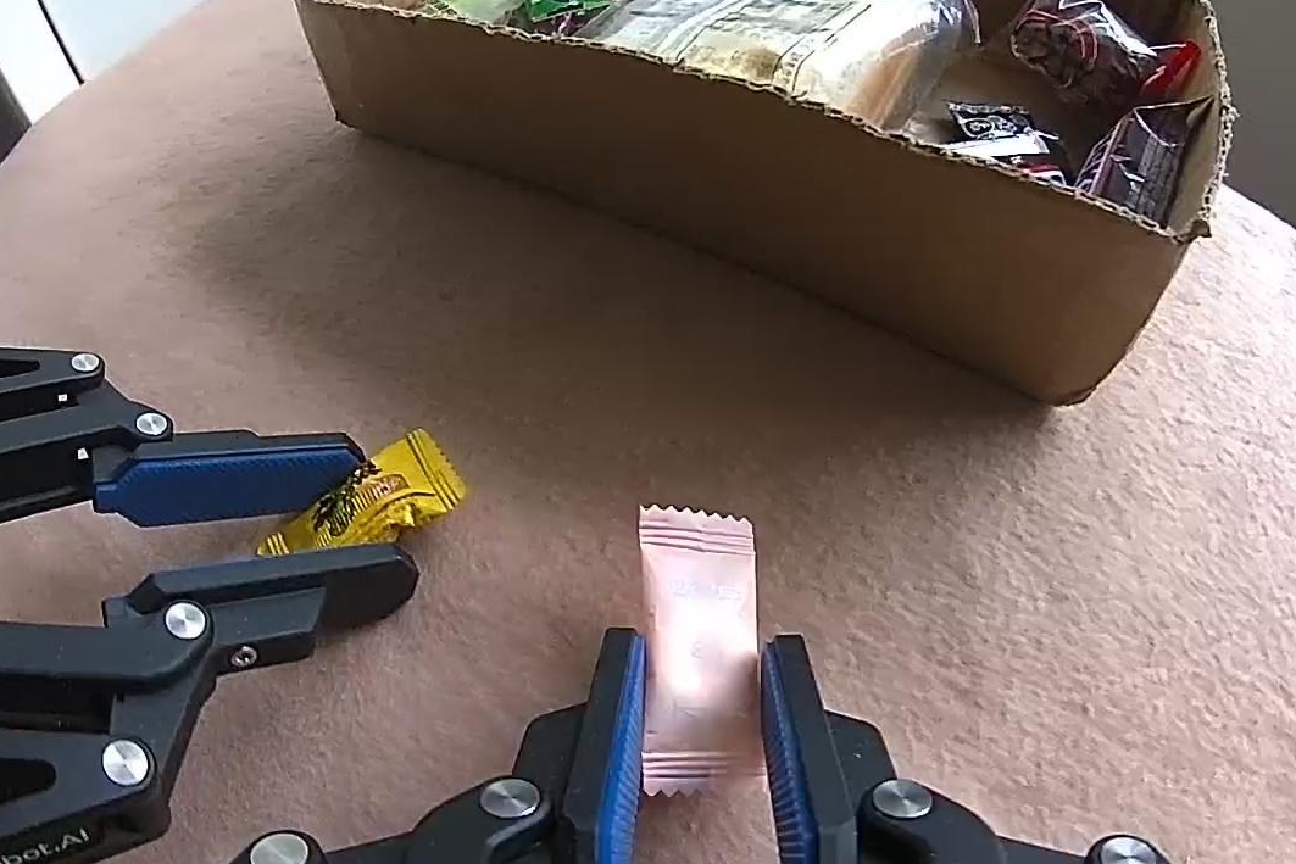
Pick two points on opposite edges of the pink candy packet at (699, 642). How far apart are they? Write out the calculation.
Real size ≈ 4.8 cm
Endpoints: (698, 511), (702, 788)
Apparent size = √((702 - 698)² + (788 - 511)²) = 277 px
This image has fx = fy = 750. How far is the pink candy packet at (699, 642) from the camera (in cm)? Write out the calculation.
Distance = focal length × real size / apparent size = 750 × 4.8 / 277 = 13.0 cm
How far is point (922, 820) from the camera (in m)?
0.074
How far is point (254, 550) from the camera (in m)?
0.150
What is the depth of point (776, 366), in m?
0.174
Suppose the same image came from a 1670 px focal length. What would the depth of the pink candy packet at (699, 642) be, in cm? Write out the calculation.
Distance = focal length × real size / apparent size = 1670 × 4.8 / 277 = 28.9 cm
